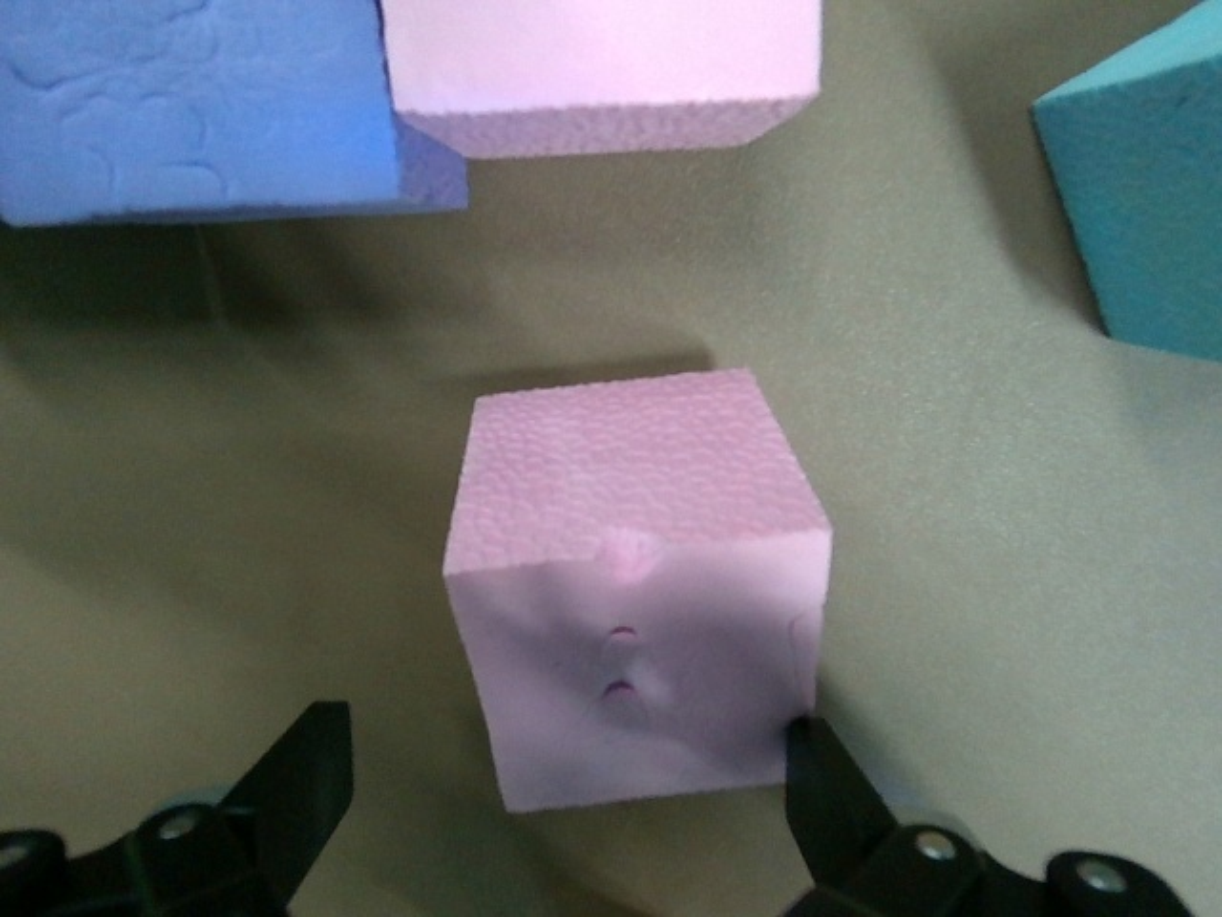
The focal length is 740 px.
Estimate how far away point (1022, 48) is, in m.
0.15
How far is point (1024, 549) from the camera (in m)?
0.19
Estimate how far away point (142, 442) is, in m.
0.18
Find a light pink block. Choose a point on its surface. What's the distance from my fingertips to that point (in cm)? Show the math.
Where the fingertips would meet: pixel (570, 746), depth ~ 16.4 cm
Light pink block: pixel (506, 77), depth ~ 10.1 cm
Forward = object depth - fingertip depth = 10.1 - 16.4 = -6.3 cm
Right of the fingertips ~ -0.5 cm
Down from the fingertips ~ -11.5 cm
Straight-line distance = sqrt(forward**2 + right**2 + down**2) = sqrt((-6.3)**2 + (-0.5)**2 + (-11.5)**2) = 13.1 cm
